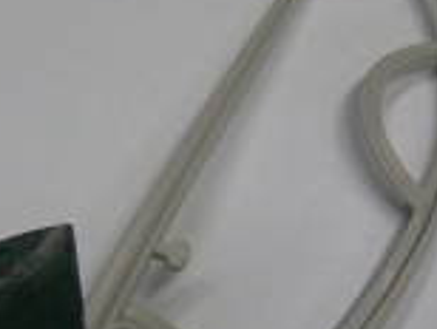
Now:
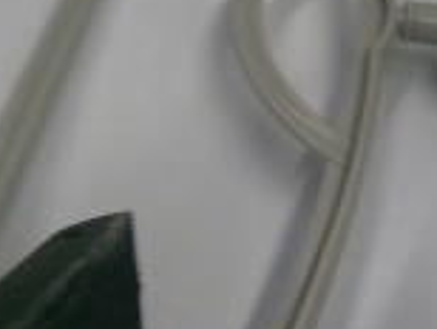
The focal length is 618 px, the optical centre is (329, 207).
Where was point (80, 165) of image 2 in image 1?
[228, 181]
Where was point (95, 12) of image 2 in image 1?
[254, 79]
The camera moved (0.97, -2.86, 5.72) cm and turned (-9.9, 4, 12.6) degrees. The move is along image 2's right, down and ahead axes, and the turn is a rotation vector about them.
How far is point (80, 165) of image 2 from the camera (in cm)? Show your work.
Same point in image 1: (228, 181)
Lens distortion: small
Without the rotation = (228, 181) rotated by (9.9, -4, -12.6) degrees = (166, 100)
Parallax in x = 166 - 80 = 86 px
Pixels from centre = 166 - 329 = -163 px
Depth = (focal length * move right - pixels from centre * move ahead) / parallax = (618 * 0.97 - (-163) * 5.72) / 86 = (599.46 - (-932.36)) / 86 = 1531.82 / 86 = 17.8 cm
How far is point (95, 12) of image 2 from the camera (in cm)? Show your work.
Same point in image 1: (254, 79)
Lens distortion: small
Without the rotation = (254, 79) rotated by (9.9, -4, -12.6) degrees = (165, -13)
Parallax in x = 165 - 95 = 70 px
Pixels from centre = 165 - 329 = -164 px
Depth = (focal length * move right - pixels from centre * move ahead) / parallax = (618 * 0.97 - (-164) * 5.72) / 70 = (599.46 - (-938.08)) / 70 = 1537.54 / 70 = 22.0 cm
